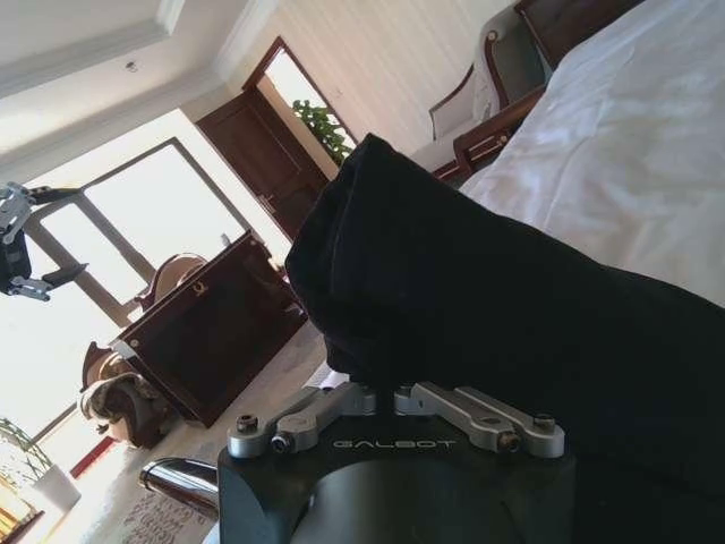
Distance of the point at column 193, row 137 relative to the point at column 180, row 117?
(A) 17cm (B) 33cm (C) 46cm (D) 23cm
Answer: D
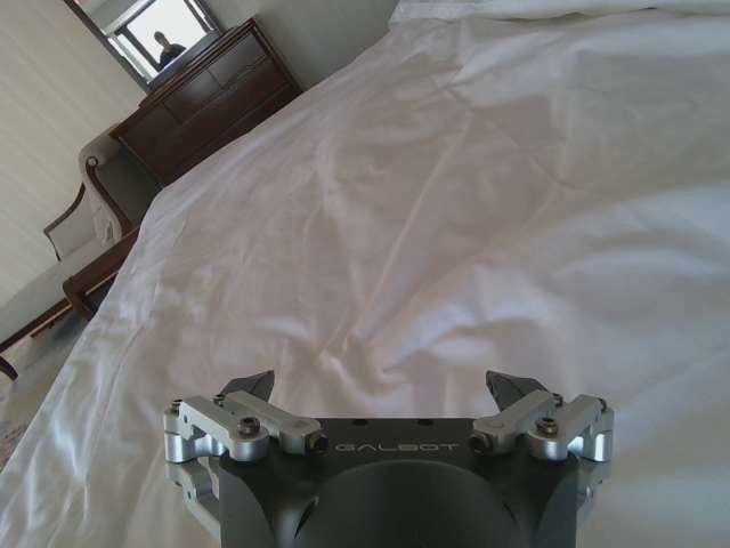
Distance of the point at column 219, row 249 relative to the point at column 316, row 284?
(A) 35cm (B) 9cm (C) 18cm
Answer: A
